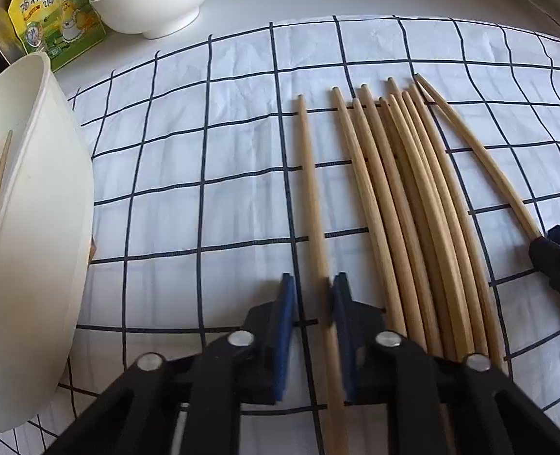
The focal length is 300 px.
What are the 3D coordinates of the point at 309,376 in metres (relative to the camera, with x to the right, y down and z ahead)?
(0.011, 0.064, 0.115)

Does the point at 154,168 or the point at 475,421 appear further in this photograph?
the point at 154,168

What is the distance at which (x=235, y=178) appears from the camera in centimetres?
15.6

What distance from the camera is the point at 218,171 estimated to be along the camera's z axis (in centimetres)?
16.0

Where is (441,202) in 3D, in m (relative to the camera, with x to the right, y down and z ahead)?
(0.079, -0.012, 0.131)

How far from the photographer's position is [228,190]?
6.05 inches

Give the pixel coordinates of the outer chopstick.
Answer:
(484, 159)

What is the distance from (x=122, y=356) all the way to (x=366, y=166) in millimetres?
163

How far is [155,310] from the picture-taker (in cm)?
13.6

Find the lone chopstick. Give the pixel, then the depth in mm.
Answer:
(309, 174), 149 mm

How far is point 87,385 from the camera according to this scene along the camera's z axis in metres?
0.124

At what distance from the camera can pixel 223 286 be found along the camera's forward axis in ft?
0.442

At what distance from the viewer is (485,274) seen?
0.117m

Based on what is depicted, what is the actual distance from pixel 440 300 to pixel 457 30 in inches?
7.66

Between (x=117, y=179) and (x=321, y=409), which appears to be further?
(x=117, y=179)

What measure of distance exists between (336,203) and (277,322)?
7.2 cm

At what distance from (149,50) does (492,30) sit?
31.1 centimetres

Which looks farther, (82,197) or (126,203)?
(126,203)

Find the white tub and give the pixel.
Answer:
[47, 222]

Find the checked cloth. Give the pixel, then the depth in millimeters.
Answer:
(217, 222), 148 millimeters

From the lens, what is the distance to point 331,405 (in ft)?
0.358
